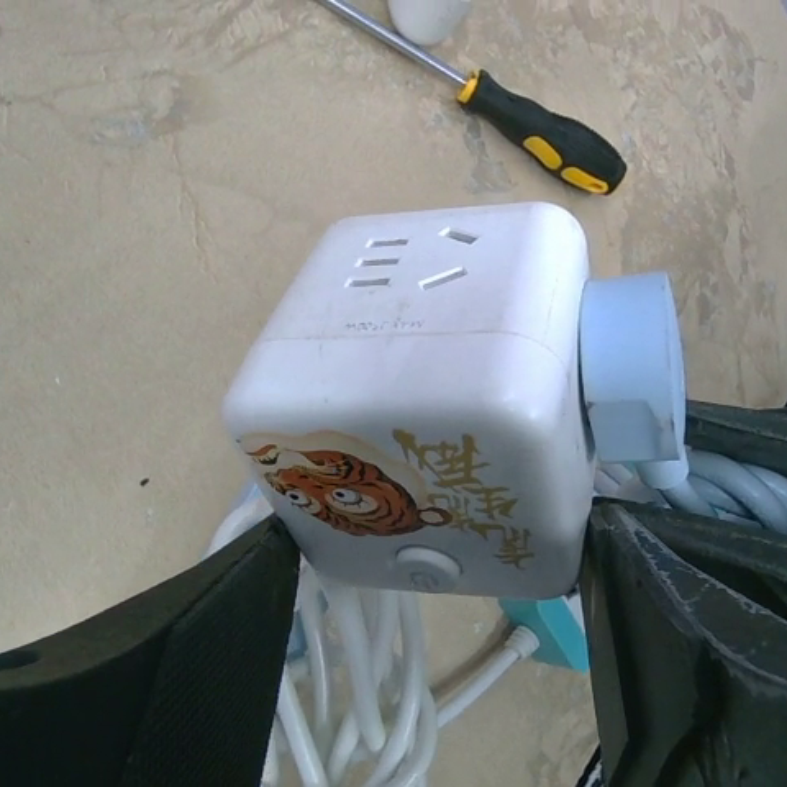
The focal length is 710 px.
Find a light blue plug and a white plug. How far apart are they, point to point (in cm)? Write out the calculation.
Light blue plug: pixel (561, 640), depth ≈ 32.0 cm
White plug: pixel (402, 410), depth ≈ 10.3 cm
Difference in the image plane ≈ 11.7 cm
Depth difference = 32.0 − 10.3 = 21.7 cm
Total distance = √(difference in the image plane² + depth difference²) = √(11.7² + 21.7²) = 24.7 cm
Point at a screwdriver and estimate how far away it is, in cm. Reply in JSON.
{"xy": [561, 143], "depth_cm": 37.0}
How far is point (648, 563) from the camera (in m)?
0.118
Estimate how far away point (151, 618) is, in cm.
8.8
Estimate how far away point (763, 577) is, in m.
0.146
